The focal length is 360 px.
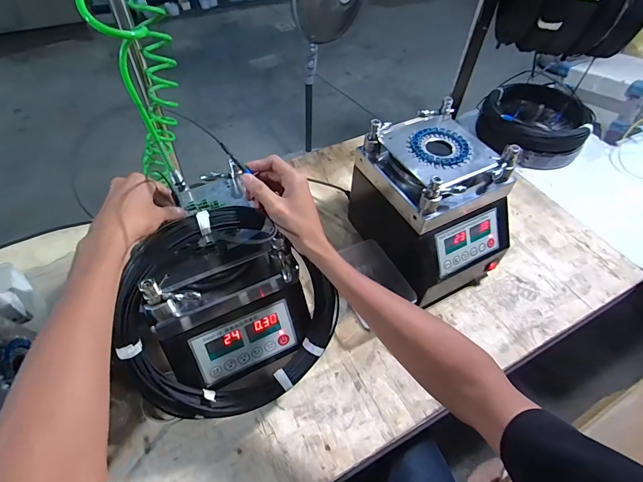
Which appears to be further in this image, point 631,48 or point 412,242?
point 631,48

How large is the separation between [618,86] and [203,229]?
51.36 inches

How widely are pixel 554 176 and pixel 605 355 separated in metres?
0.85

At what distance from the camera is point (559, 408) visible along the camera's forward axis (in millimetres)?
1416

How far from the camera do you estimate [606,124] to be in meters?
1.19

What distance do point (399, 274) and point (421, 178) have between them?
0.21 meters

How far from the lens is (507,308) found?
0.77 metres

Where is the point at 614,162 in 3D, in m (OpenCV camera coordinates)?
(0.907, -0.243, 1.118)

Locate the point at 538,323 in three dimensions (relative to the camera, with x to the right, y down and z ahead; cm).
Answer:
(44.8, 17.2, 74.7)

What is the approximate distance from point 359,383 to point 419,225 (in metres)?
0.31

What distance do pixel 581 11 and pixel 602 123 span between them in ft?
1.78

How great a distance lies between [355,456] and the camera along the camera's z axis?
0.59 metres

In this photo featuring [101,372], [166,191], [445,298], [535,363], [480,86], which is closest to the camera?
[101,372]

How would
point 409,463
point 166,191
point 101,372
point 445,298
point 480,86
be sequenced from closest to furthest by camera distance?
point 101,372, point 166,191, point 409,463, point 445,298, point 480,86

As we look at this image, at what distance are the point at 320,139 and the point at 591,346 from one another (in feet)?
5.30

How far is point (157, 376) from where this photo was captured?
48.1 centimetres

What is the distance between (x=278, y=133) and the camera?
2444 millimetres

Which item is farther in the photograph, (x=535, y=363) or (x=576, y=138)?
(x=535, y=363)

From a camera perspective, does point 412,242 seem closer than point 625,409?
Yes

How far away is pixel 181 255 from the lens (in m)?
0.50

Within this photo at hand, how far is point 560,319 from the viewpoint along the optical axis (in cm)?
75.6

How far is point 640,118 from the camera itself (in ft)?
3.66

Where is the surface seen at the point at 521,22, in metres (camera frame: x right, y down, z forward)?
(0.502, -0.546, 0.904)
